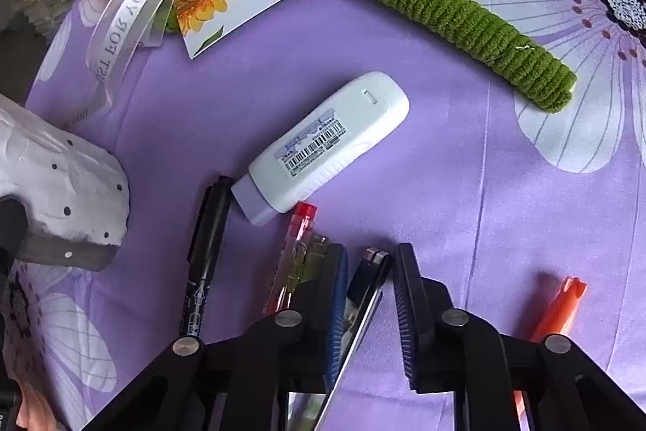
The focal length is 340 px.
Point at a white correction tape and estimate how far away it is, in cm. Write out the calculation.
Position in the image: (324, 147)
Edges: (240, 210), (397, 84)
Size in pixels = √((397 - 240)² + (210 - 84)²) = 201 px
Physical size ≈ 7.9 cm
Distance = focal length × physical size / size in pixels = 340 × 7.9 / 201 = 13.4 cm
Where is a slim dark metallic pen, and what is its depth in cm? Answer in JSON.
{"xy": [357, 318], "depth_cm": 11.4}
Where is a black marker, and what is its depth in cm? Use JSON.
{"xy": [204, 258], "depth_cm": 12.6}
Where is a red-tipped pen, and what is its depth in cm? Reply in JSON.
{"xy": [289, 258], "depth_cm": 12.4}
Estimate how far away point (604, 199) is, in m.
0.122
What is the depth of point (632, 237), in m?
0.116
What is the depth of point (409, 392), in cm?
11.0
